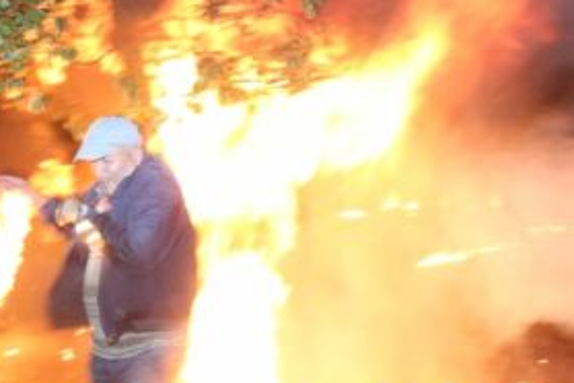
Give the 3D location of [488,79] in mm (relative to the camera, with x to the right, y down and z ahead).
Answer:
(2089, -1156, 11798)

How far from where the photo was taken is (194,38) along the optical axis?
6.71 m

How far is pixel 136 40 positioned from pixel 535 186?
5.67 m

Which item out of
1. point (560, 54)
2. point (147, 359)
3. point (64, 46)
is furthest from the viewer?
point (560, 54)

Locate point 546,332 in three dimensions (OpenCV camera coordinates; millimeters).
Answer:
(2084, 1130, 8988)

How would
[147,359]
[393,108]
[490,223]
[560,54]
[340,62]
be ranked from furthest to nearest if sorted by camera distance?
[560,54] > [490,223] > [393,108] > [340,62] > [147,359]

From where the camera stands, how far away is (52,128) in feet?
29.6

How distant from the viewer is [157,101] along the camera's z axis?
22.8 feet

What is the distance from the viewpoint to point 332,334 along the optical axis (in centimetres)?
927

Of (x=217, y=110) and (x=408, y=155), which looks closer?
(x=217, y=110)

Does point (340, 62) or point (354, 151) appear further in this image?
point (354, 151)

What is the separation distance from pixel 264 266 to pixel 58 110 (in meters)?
1.84

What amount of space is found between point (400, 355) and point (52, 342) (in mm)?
2796

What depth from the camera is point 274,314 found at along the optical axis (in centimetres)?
877

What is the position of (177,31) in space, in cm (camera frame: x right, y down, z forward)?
(-64, -93, 678)

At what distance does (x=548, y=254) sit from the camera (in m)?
11.1

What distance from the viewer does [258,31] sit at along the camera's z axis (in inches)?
264

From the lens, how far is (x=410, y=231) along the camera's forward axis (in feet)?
36.4

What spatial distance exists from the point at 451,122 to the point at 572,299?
2.50 metres

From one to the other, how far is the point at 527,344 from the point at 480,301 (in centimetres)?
172

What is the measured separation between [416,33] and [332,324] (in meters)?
2.60

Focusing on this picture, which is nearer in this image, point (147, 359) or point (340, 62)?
point (147, 359)

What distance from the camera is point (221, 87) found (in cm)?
678
